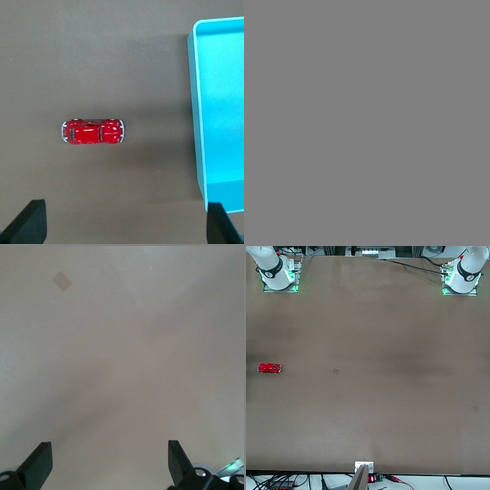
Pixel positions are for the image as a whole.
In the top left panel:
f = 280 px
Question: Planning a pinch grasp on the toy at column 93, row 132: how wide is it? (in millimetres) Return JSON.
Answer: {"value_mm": 44}

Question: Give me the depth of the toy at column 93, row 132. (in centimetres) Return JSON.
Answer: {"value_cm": 49.4}

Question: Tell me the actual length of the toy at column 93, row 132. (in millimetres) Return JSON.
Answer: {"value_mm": 114}

